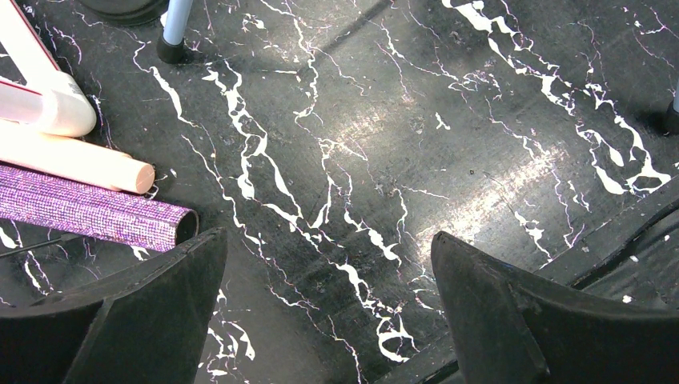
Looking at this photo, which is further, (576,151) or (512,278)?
(576,151)

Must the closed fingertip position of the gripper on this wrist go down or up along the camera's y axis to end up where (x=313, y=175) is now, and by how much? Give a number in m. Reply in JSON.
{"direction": "up", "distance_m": 0.033}

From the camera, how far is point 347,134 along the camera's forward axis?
10.64 inches

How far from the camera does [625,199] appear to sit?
24.9cm

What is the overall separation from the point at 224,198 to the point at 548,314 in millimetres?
250

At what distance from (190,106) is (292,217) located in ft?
0.41

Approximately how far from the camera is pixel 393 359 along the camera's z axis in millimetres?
268

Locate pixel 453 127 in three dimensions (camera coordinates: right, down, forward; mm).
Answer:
(91, -51, 262)

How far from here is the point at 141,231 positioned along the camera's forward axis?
25.0 cm

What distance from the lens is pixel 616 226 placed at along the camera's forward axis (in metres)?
0.25

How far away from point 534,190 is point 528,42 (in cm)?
11.0

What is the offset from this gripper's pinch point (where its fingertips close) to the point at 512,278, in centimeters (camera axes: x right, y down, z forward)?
(5.0, 0.5, -5.8)

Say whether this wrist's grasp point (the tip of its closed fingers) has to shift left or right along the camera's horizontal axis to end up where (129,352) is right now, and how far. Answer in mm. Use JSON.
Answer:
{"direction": "left", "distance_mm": 45}

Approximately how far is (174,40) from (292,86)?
9.2 cm

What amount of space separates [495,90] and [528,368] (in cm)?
23.0

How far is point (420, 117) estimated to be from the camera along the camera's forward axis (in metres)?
0.26

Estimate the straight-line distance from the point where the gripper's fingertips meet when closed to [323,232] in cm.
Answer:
12.5

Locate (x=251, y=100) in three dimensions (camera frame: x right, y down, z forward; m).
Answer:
(-0.066, -0.076, 0.278)

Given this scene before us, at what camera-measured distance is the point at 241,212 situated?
280 mm

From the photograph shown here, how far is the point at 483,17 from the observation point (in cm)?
25.8

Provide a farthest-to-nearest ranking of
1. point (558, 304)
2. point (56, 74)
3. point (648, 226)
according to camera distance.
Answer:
1. point (56, 74)
2. point (648, 226)
3. point (558, 304)

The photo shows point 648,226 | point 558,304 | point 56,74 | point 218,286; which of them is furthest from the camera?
point 56,74

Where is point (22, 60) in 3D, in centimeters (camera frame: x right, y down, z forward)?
(-24.6, -10.7, 27.1)

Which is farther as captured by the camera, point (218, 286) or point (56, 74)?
point (56, 74)

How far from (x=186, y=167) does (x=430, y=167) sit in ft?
0.64

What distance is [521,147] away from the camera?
0.26m
